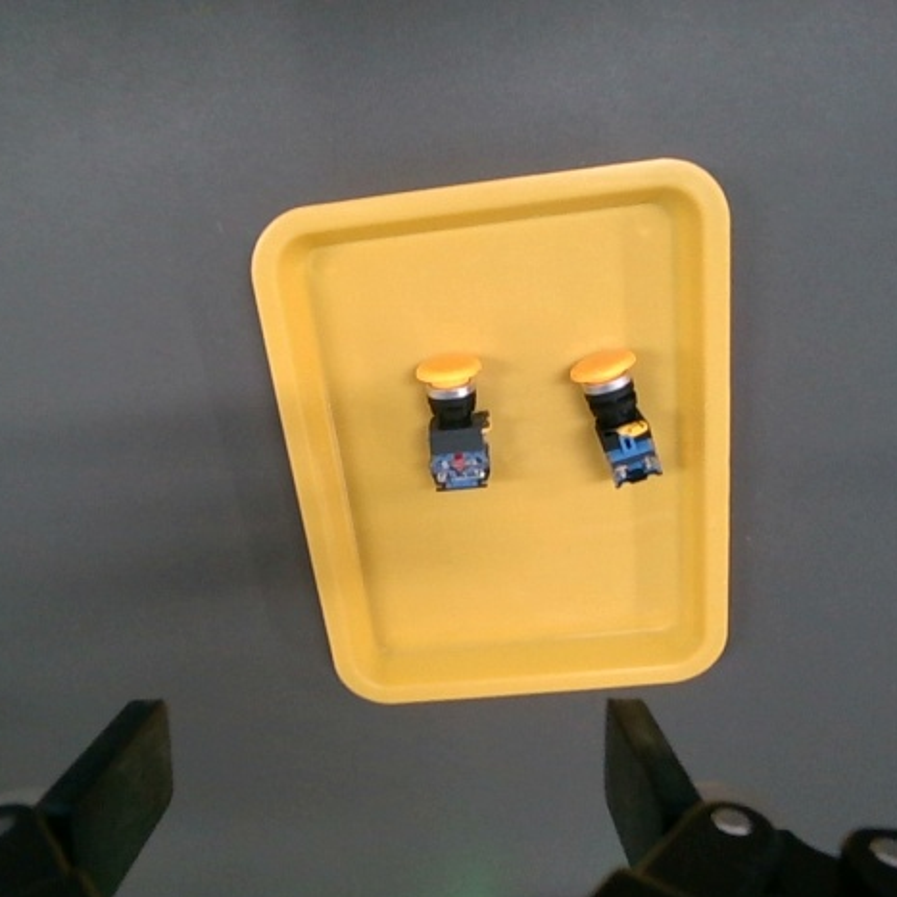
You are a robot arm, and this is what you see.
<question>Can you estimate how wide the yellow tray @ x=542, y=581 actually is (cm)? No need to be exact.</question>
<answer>around 26 cm</answer>
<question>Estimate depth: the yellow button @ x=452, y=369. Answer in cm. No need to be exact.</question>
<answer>around 43 cm</answer>
